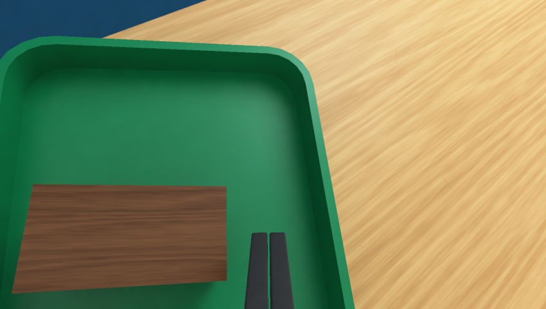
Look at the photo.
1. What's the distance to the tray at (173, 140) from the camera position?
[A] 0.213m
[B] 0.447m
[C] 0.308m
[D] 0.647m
A
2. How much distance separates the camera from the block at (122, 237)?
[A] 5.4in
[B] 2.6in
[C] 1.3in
A
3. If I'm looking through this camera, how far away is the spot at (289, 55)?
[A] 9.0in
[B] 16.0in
A
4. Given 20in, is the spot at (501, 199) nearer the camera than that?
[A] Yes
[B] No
A
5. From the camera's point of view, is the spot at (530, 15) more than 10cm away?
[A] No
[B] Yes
B
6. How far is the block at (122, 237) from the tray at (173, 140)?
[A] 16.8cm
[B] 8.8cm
B
